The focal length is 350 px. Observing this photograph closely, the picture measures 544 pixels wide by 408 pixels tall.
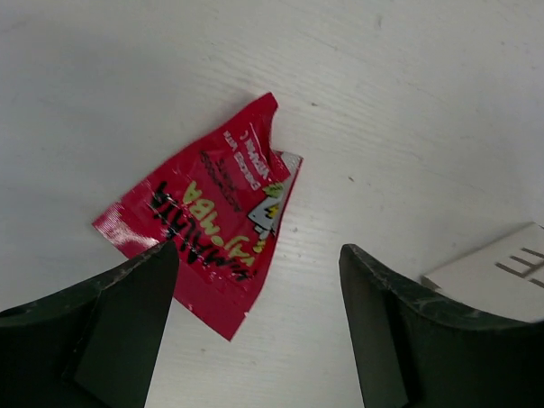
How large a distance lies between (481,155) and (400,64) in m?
0.081

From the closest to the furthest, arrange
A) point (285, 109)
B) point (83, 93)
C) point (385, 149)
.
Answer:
point (83, 93) < point (285, 109) < point (385, 149)

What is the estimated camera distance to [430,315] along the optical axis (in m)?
0.072

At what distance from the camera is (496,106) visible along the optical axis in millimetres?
210

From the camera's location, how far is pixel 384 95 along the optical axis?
19.0 cm

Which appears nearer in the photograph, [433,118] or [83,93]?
[83,93]

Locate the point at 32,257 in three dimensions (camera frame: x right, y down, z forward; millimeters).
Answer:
(-117, 26, 170)

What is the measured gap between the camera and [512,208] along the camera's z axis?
23.7 centimetres

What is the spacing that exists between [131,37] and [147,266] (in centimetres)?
10.2

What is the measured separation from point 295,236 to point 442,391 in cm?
14.3

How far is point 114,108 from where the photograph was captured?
0.160m

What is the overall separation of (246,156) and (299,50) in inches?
2.30

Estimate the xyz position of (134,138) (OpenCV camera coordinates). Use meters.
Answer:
(-0.064, -0.031, 0.165)

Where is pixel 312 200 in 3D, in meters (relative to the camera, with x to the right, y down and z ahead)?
(0.023, -0.002, 0.198)

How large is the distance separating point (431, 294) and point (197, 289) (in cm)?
13.0

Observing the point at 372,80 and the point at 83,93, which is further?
the point at 372,80

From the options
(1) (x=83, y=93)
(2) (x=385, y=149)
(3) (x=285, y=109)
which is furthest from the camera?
(2) (x=385, y=149)

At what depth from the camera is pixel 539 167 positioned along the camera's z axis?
0.232 meters

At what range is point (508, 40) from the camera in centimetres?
19.9

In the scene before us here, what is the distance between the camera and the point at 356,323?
119mm

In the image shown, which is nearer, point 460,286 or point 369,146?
point 369,146

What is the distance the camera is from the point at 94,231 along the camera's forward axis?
173mm

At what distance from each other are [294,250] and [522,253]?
0.146 m
